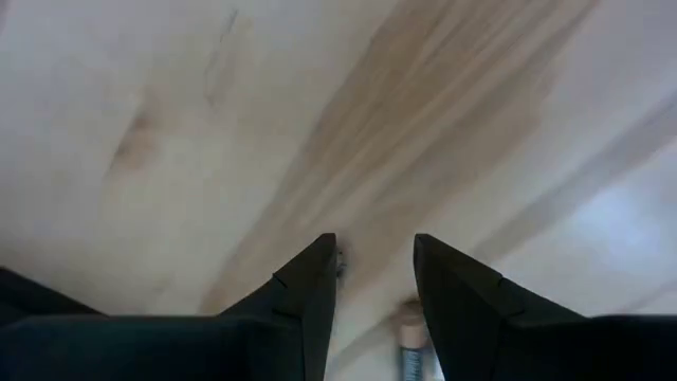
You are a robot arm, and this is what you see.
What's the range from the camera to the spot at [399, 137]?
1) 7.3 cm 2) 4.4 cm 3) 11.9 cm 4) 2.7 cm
3

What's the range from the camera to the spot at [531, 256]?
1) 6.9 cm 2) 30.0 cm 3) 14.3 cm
3

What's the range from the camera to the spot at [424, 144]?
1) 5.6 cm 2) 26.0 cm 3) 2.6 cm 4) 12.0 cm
4

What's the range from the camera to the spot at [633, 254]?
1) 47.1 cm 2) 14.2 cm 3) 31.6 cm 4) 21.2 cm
2

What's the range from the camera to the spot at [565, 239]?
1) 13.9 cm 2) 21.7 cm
1

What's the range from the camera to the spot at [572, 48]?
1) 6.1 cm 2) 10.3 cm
2

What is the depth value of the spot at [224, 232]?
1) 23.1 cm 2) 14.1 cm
2

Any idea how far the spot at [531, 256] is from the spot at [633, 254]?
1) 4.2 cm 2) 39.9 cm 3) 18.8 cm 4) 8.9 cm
1

